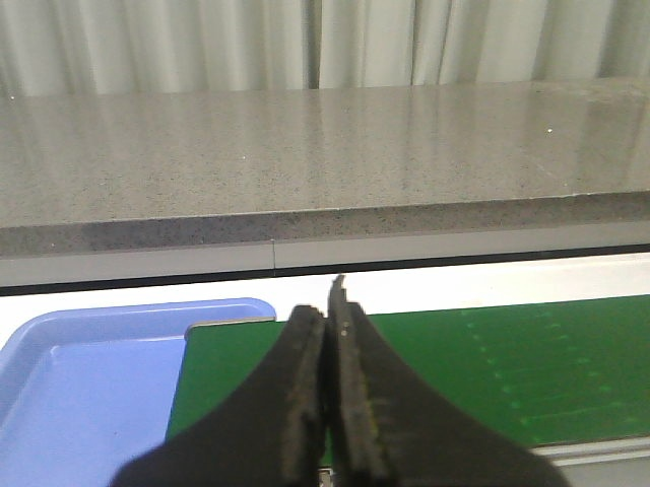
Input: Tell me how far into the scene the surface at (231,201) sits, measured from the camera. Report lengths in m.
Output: 0.618 meters
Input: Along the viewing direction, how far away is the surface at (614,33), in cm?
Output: 118.9 centimeters
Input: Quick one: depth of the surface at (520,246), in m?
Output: 0.643 meters
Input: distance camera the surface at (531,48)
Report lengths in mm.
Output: 1179 millimeters
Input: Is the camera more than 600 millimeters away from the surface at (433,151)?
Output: Yes
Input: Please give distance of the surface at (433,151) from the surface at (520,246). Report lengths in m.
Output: 0.199 meters
